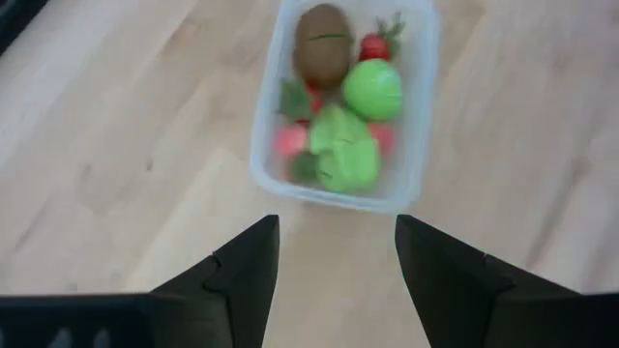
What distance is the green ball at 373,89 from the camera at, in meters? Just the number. 0.230
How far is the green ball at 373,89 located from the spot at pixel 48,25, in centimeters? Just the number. 29.3
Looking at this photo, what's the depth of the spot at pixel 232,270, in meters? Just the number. 0.067
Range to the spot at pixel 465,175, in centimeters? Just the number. 27.0
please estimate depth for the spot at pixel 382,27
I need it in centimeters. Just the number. 25.0
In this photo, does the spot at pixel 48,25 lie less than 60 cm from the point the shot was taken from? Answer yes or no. Yes.
